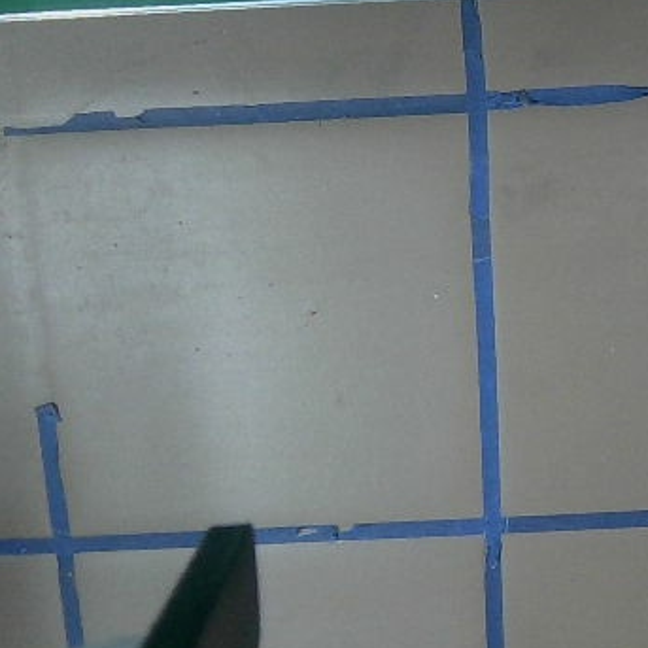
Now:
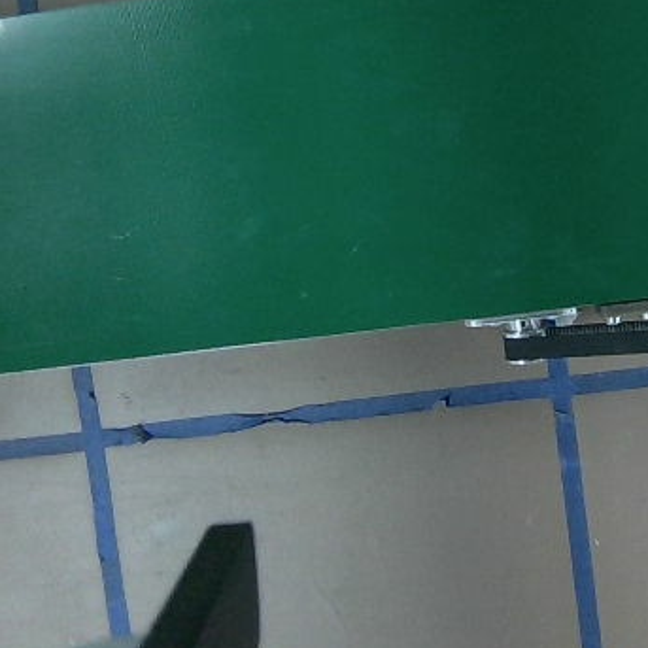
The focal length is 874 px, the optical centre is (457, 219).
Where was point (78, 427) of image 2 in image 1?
[464, 88]
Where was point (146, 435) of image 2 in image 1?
[529, 100]
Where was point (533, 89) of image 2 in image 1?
out of view
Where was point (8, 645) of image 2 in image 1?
[375, 296]
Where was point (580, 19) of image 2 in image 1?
out of view
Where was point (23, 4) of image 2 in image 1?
out of view
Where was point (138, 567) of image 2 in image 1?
[509, 228]
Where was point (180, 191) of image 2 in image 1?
out of view
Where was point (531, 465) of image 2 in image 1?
out of view
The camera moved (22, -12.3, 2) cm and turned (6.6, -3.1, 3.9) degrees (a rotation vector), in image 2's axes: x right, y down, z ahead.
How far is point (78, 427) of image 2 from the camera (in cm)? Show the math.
In image 1: (464, 88)
Lens distortion: small
Without the rotation = (464, 88) rotated by (-6.6, 3.1, -3.9) degrees = (506, 188)
Disparity in x = 506 − 78 = 428 px
Pixels from centre = 506 − 457 = 49 px
Depth = (focal length × move right − pixels from centre × move ahead) / disparity = (874 × 22 − 49 × 2) / 428 = (19228 − 98) / 428 = 19130 / 428 = 44.7 cm
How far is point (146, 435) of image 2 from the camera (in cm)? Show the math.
In image 1: (529, 100)
Lens distortion: small
Without the rotation = (529, 100) rotated by (-6.6, 3.1, -3.9) degrees = (571, 195)
Disparity in x = 571 − 146 = 425 px
Pixels from centre = 571 − 457 = 114 px
Depth = (focal length × move right − pixels from centre × move ahead) / disparity = (874 × 22 − 114 × 2) / 425 = (19228 − 228) / 425 = 19000 / 425 = 44.7 cm
